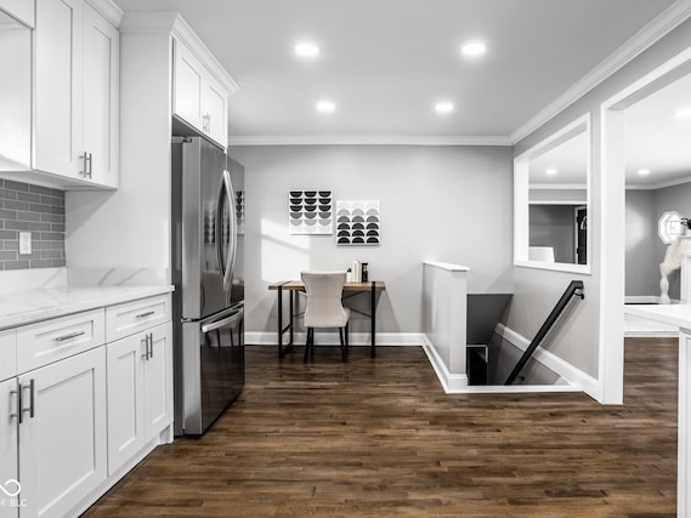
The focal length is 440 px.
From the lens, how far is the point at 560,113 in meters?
4.02

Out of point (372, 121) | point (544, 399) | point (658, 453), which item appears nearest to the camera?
point (658, 453)

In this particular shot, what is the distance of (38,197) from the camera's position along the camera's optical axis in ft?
7.76

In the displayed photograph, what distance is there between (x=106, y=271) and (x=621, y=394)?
3614mm

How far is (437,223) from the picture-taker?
5284mm

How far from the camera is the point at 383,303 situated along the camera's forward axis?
5.26m

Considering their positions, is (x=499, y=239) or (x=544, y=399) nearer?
(x=544, y=399)

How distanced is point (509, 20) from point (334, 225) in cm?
308

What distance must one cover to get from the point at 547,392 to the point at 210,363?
2.59 metres

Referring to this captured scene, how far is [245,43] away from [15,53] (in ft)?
4.44

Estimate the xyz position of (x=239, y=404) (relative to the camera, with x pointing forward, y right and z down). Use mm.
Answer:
(3257, -780, 1077)

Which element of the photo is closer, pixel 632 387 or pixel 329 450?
pixel 329 450

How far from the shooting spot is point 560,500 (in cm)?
197

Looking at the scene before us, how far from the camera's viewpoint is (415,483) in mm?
2128

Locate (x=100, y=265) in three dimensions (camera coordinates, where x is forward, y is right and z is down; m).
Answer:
(2.56, -1.42, 0.03)

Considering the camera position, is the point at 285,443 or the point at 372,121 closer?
the point at 285,443

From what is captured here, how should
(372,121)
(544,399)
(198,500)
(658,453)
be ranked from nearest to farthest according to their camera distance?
(198,500)
(658,453)
(544,399)
(372,121)

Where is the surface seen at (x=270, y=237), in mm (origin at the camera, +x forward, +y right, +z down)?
(5261, -898, -262)

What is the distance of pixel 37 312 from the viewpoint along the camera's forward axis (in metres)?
1.52

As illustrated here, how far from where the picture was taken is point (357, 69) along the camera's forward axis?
3264 millimetres

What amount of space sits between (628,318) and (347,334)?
18.2 ft

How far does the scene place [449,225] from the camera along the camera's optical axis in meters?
5.28

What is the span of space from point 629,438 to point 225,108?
11.9ft
